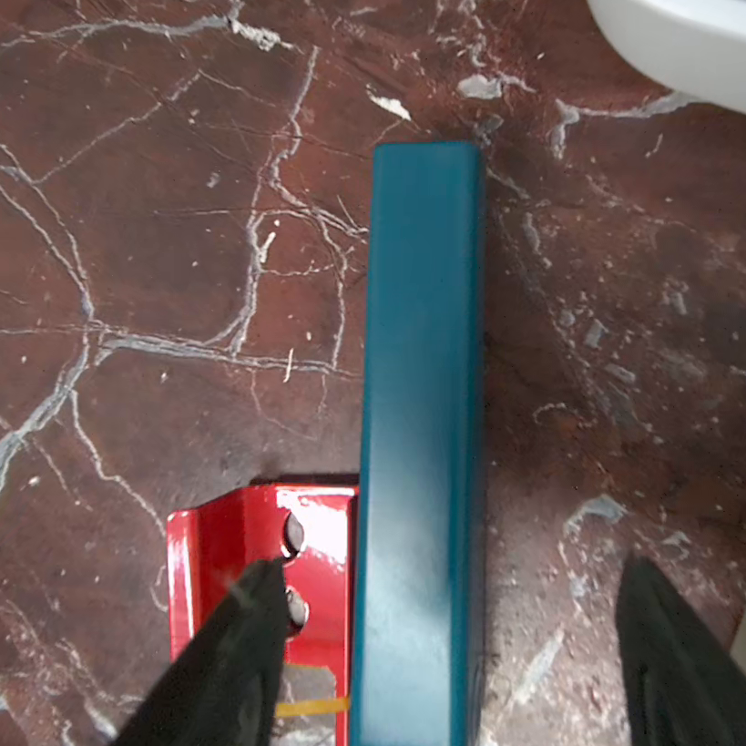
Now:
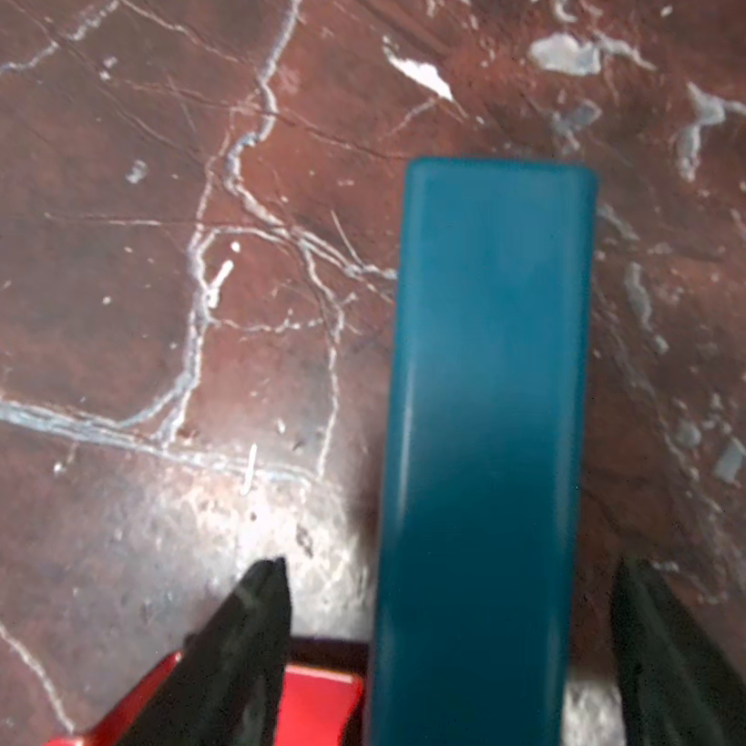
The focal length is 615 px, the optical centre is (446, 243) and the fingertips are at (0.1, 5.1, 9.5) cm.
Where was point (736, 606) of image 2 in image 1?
[603, 427]
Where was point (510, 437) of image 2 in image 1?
[436, 326]
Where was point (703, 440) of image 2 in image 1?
[576, 321]
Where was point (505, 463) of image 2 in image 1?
[433, 344]
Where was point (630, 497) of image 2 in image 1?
[532, 361]
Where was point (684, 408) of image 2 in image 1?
[563, 302]
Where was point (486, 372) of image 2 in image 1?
[420, 285]
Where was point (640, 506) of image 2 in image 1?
[539, 367]
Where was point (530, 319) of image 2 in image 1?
[446, 247]
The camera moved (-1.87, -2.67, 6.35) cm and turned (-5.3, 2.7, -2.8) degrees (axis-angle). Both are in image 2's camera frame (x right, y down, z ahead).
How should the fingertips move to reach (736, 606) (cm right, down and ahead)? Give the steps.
Same point in image 1: (603, 427)
Lens distortion: small
With the camera's turn undone = (603, 427) rotated by (5.3, -2.7, 2.8) degrees = (562, 371)
Parallax in y = 371 - 606 = -235 px
Pixels from centre = 371 - 243 = 128 px
Depth = (focal length * move down - pixels from centre * move ahead) / parallax = (615 * (-2.67) - 128 * 6.35) / (-235) = (-1642.05 - 812.8) / (-235) = -2454.85 / (-235) = 10.4 cm
Right of the camera ≈ 4.9 cm
Down from the camera ≈ 5.7 cm
Offset = (right, down, depth) - fingertips = (4.9, 5.7, 10.4) - (0.1, 5.1, 9.5) = (4.8, 0.6, 0.9) cm
Between the fingers? maybe
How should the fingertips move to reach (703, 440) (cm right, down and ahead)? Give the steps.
Same point in image 1: (576, 321)
Lens distortion: small
With the camera's turn undone = (576, 321) rotated by (5.3, -2.7, 2.8) degrees = (543, 269)
Parallax in y = 269 - 440 = -171 px
Pixels from centre = 269 - 243 = 26 px
Depth = (focal length * move down - pixels from centre * move ahead) / parallax = (615 * (-2.67) - 26 * 6.35) / (-171) = (-1642.05 - 165.1) / (-171) = -1807.15 / (-171) = 10.6 cm
Right of the camera ≈ 4.4 cm
Down from the camera ≈ 3.1 cm
Offset = (right, down, depth) - fingertips = (4.4, 3.1, 10.6) - (0.1, 5.1, 9.5) = (4.3, -2.0, 1.1) cm
Between the fingers? no
